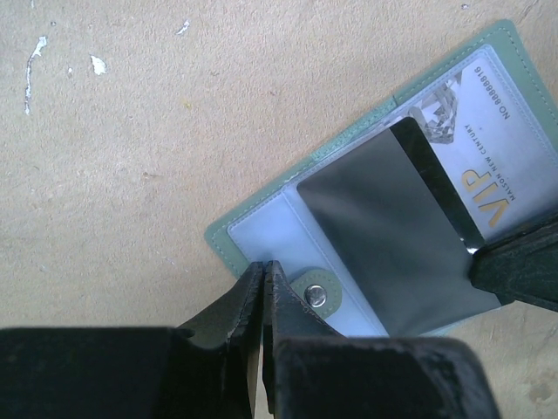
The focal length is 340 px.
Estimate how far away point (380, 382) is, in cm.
3.0
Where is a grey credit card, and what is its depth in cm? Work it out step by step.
Pixel: (377, 201)
Opposite edges: (351, 273), (463, 205)
Apparent size = sqrt((463 - 351)**2 + (273 - 205)**2) = 131 px
Physical size ~ 5.8 cm
Depth = focal length * physical size / apparent size = 340 * 5.8 / 131 = 15.1 cm
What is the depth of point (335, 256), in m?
0.154
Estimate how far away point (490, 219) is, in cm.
15.0
